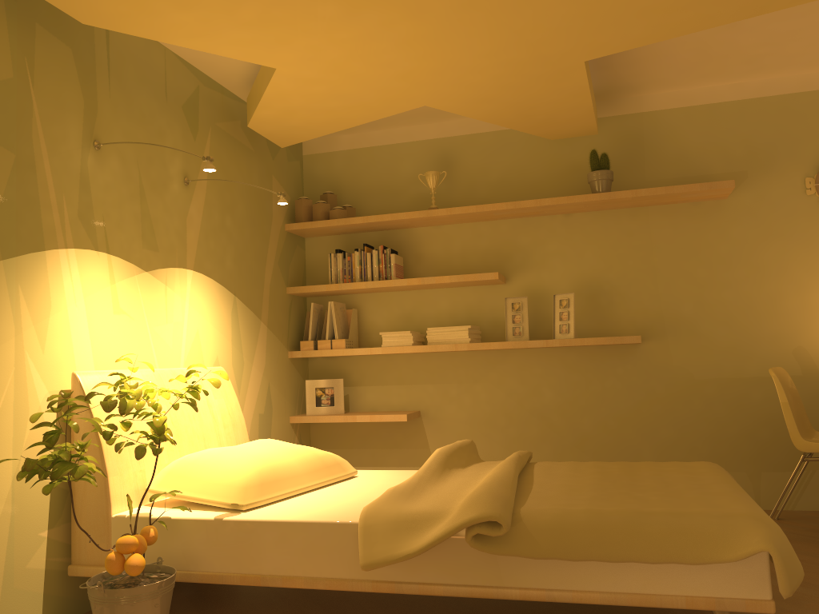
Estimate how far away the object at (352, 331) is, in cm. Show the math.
Endpoints: (348, 309), (349, 348)
Physical size ≈ 24.3 cm
Size in pixels = √((349 - 348)² + (348 - 309)²) = 39 px
Focal length ≈ 710 px
Depth = focal length × physical size / size in pixels = 710 × 24.3 / 39 = 442.4 cm
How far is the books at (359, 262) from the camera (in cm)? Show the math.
Endpoints: (357, 248), (359, 281)
Physical size ≈ 21.3 cm
Size in pixels = √((359 - 357)² + (281 - 248)²) = 33 px
Depth = focal length × physical size / size in pixels = 710 × 21.3 / 33 = 458.3 cm
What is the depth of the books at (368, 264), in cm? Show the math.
Endpoints: (367, 244), (367, 281)
Physical size ≈ 23.1 cm
Size in pixels = 281 - 244 = 37 px
Depth = focal length × physical size / size in pixels = 710 × 23.1 / 37 = 443.3 cm
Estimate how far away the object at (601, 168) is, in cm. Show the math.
Endpoints: (593, 149), (593, 193)
Physical size ≈ 25.6 cm
Size in pixels = 193 - 149 = 44 px
Depth = focal length × physical size / size in pixels = 710 × 25.6 / 44 = 413.1 cm
